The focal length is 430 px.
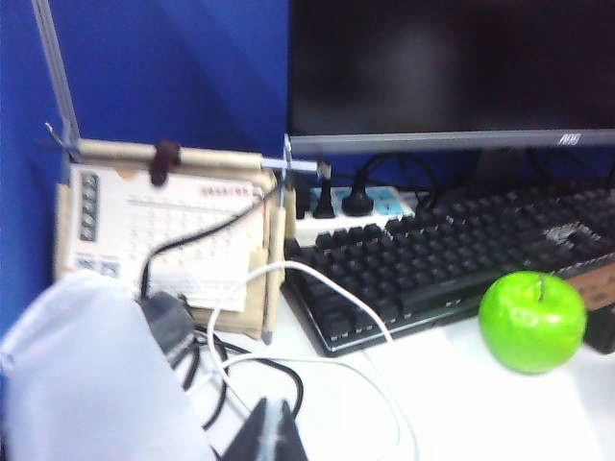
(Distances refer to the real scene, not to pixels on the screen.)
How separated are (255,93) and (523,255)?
357mm

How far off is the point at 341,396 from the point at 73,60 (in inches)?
17.45

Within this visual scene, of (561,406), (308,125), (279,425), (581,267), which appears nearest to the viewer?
(279,425)

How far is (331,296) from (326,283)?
0.016 metres

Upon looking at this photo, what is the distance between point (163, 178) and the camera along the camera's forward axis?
36.6 cm

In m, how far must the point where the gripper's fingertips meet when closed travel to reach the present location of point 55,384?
0.255

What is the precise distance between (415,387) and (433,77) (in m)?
0.281

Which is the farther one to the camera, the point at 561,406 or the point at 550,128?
the point at 550,128

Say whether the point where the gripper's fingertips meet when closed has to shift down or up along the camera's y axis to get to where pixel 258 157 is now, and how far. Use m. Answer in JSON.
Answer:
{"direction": "up", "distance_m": 0.099}

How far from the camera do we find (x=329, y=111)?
16.24 inches

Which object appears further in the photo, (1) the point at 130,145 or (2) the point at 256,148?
(2) the point at 256,148

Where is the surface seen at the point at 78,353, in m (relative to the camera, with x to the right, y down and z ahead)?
(-0.162, 0.083, 0.300)

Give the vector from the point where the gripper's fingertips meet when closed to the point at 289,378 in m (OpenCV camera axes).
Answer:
(-0.012, 0.081, 0.259)

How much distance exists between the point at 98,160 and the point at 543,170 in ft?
2.011

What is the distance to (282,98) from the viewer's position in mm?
543

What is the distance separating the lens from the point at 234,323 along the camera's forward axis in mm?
382

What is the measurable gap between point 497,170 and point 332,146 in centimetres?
27.8

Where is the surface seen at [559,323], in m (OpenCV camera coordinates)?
(0.187, 0.070, 0.336)

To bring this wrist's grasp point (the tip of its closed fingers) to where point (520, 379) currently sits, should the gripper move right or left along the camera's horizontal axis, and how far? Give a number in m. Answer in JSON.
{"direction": "right", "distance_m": 0.179}

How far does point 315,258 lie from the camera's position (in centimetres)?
42.9

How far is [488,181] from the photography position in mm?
593

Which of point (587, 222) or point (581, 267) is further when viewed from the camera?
point (587, 222)

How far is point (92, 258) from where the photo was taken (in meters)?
0.377

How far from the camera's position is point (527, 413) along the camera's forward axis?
0.337 meters

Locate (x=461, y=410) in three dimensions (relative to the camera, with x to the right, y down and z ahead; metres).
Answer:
(0.112, 0.138, 0.337)

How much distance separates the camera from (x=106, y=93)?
50.1cm

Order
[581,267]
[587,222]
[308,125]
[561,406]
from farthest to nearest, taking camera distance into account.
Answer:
1. [587,222]
2. [581,267]
3. [308,125]
4. [561,406]
